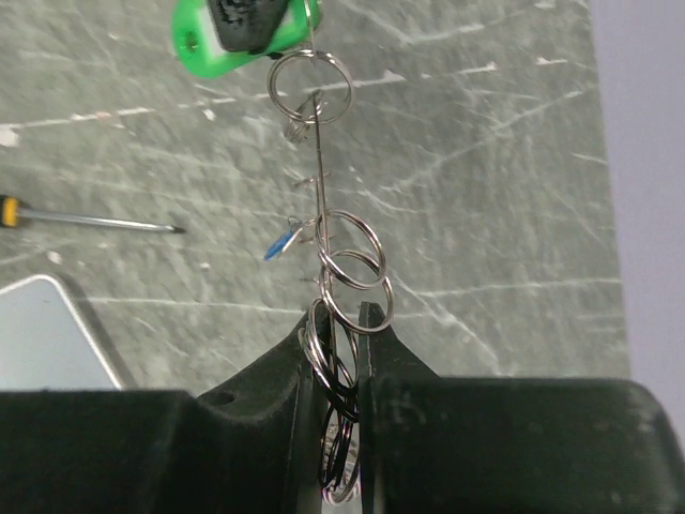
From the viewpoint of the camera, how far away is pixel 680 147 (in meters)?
0.474

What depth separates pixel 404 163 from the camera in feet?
1.381

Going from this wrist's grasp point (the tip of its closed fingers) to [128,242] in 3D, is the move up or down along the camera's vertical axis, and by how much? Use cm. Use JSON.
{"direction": "up", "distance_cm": 2.8}

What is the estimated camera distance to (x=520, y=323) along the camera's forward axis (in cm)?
49.9

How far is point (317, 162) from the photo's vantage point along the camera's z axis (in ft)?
1.256

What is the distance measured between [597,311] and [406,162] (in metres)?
0.327

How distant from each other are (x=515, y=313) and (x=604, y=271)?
0.155 m

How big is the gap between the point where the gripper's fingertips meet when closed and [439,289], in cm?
31.2

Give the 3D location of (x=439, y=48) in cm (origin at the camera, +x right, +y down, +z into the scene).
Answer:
(9.1, -19.5, 42.9)

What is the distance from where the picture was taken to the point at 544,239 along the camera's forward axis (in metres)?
0.505

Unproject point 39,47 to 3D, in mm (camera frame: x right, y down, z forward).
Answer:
(-191, -132, 300)

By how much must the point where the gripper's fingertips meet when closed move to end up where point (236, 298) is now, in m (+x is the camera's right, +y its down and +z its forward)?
(-0.084, 0.014, 0.214)

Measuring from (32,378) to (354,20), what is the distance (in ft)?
1.158

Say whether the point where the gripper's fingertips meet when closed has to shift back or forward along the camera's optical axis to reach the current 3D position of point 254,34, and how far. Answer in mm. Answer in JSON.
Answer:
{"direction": "back", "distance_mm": 35}

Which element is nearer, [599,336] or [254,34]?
[254,34]

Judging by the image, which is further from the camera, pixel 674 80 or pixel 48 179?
pixel 674 80

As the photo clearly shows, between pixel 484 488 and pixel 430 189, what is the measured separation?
1.381 ft

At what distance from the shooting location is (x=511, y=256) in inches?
19.11

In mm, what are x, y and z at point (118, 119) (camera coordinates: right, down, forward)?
(-152, -93, 321)

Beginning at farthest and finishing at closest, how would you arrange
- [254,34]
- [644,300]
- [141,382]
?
[644,300]
[141,382]
[254,34]

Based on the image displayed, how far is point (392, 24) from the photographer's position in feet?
1.333

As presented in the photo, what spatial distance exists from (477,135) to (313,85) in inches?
6.99

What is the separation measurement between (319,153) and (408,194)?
9.6cm

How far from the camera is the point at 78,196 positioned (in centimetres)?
31.5

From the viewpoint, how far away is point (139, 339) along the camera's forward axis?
336 mm

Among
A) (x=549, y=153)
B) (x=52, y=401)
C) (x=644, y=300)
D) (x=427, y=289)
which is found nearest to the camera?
(x=52, y=401)

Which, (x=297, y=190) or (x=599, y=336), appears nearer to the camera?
(x=297, y=190)
